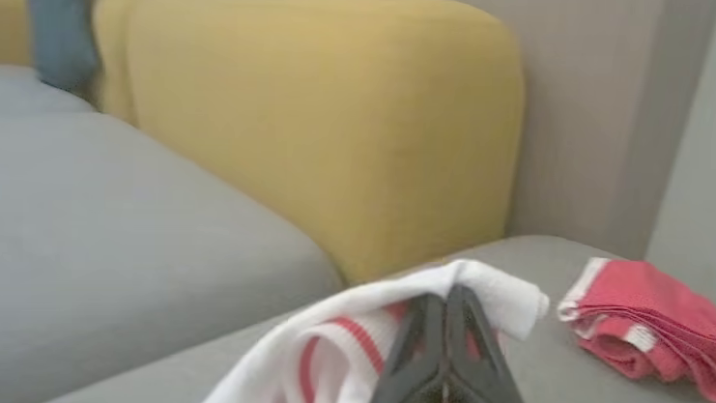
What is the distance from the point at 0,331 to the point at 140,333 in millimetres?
119

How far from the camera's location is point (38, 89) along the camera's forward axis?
1700 millimetres

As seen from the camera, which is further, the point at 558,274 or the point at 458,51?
the point at 458,51

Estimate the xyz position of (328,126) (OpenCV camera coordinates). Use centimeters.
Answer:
(-4.0, -10.7, 71.5)

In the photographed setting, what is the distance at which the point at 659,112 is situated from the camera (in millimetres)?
709

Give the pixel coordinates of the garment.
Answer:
[307, 373]

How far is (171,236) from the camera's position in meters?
0.67

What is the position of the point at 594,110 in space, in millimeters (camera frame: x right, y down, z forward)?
(363, -144, 699)

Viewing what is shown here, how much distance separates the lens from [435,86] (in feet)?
2.08

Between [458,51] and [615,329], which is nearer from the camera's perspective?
[615,329]

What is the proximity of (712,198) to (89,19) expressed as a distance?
173.3cm

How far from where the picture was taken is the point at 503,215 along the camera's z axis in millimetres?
822

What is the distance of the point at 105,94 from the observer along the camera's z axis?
163.2 cm

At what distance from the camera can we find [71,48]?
160.6cm

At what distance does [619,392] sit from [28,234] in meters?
0.69

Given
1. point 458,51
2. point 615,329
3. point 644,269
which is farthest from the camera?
point 458,51

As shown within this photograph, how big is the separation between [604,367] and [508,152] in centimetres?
45.1

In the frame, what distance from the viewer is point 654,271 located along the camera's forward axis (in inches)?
16.91
